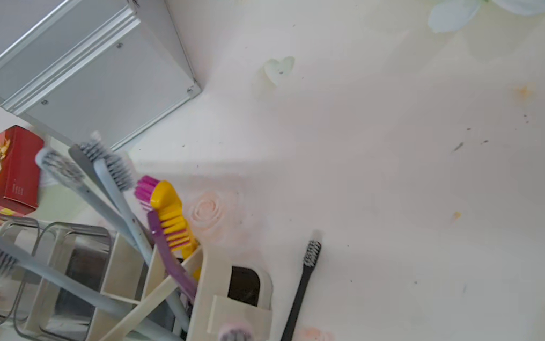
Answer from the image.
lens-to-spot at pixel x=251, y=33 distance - 16.7 inches
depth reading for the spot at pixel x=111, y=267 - 8.9 inches
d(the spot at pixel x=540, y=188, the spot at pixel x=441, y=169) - 2.4 inches
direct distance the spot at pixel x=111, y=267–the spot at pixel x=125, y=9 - 8.1 inches
